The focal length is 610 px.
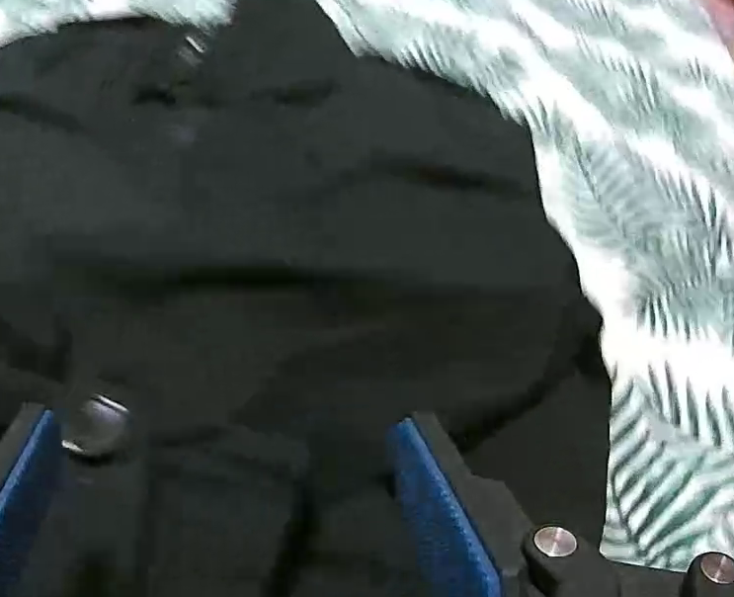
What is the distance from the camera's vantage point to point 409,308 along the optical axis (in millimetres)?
268

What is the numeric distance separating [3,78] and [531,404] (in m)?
0.383

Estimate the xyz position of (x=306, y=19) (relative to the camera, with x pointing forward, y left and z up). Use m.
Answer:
(0.452, 0.041, 0.224)

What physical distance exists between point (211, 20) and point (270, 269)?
29.2 cm

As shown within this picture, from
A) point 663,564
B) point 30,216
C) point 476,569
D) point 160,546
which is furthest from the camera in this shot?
point 30,216

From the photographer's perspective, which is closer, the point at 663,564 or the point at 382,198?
the point at 663,564

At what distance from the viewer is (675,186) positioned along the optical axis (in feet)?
1.346

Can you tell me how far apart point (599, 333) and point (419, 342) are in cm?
9.1

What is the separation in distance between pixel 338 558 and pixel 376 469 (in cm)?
3.8

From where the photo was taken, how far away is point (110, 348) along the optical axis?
0.239m

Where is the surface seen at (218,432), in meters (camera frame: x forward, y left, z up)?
(0.217, 0.054, -0.050)

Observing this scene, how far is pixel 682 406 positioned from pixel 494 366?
0.118m

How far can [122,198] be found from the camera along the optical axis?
0.301 m

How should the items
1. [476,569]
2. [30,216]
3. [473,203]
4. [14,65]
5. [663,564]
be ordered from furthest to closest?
[14,65] > [473,203] > [30,216] > [663,564] > [476,569]

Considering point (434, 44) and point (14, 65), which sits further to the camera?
point (434, 44)

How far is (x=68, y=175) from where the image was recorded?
29.8 cm

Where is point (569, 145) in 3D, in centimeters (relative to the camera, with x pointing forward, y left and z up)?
(42.0, -15.2, 10.7)

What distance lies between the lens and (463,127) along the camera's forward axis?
386 millimetres

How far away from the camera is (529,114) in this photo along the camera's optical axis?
0.446 meters

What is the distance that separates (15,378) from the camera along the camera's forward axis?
8.01 inches

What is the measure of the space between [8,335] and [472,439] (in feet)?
0.655

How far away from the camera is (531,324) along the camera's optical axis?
274 millimetres

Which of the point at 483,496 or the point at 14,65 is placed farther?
the point at 14,65
